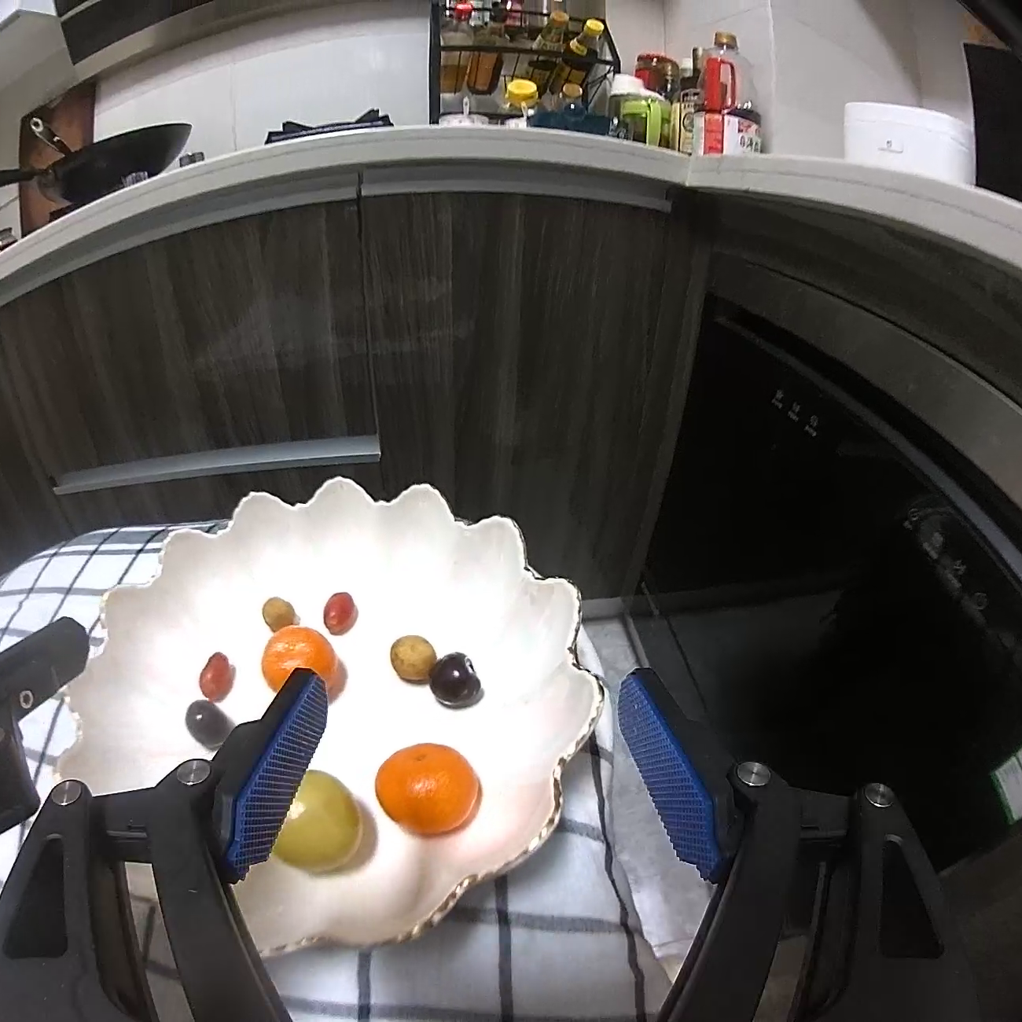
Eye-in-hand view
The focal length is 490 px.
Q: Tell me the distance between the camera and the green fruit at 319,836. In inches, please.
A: 6.6
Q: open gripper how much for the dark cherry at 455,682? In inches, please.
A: 1.0
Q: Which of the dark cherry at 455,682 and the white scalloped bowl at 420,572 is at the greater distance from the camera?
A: white scalloped bowl
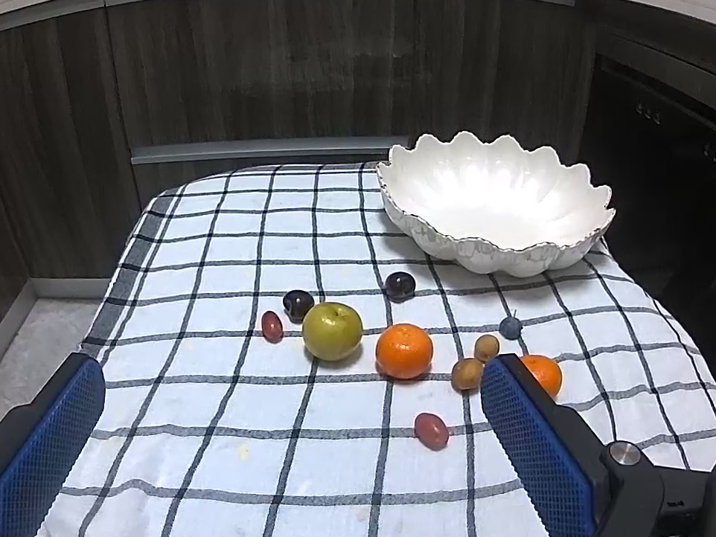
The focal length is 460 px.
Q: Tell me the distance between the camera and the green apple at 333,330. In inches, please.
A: 13.5
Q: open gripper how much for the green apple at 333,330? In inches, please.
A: 1.9
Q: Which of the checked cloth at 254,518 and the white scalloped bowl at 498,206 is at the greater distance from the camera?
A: white scalloped bowl
